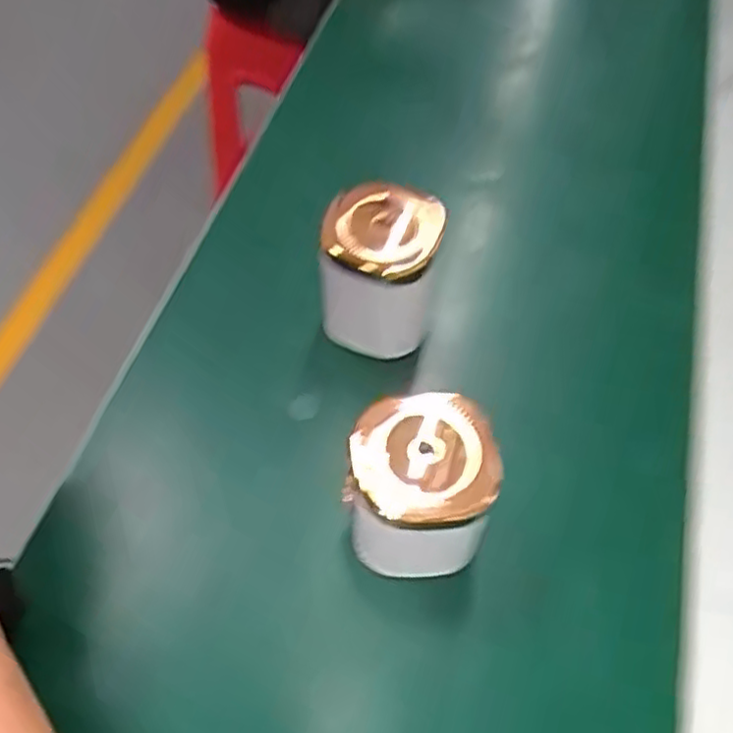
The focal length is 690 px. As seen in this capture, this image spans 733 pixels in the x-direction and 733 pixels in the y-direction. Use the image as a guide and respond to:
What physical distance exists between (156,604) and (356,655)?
0.410 ft

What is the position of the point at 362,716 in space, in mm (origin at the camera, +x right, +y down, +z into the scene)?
(-3, 203, 400)

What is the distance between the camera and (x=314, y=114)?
0.667m

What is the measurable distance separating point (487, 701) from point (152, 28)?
110.1 centimetres

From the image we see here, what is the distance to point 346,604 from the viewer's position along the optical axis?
0.387 metres

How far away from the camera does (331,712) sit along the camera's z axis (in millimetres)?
403

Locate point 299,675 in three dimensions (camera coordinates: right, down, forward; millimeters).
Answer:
(-40, 182, 406)

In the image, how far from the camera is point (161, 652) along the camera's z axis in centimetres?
41.9

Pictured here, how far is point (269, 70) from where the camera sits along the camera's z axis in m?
0.917

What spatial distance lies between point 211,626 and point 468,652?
0.153 m

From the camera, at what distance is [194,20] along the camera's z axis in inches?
40.75

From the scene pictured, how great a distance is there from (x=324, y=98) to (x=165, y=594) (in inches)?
18.45

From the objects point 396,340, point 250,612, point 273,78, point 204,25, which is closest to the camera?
point 396,340

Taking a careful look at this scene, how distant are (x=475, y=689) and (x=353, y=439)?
0.196 meters

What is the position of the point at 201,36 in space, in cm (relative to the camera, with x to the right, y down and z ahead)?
(-24.7, -49.5, 103.5)

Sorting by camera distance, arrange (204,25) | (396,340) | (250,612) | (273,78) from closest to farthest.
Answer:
(396,340), (250,612), (273,78), (204,25)

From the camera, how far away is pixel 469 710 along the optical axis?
0.379 metres

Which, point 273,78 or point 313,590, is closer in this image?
point 313,590

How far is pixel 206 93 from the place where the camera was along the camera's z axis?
42.01 inches

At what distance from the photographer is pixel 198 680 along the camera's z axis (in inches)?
16.40

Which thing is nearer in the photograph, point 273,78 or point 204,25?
point 273,78

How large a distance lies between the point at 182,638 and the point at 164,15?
0.989 metres

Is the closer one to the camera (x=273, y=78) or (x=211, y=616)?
(x=211, y=616)
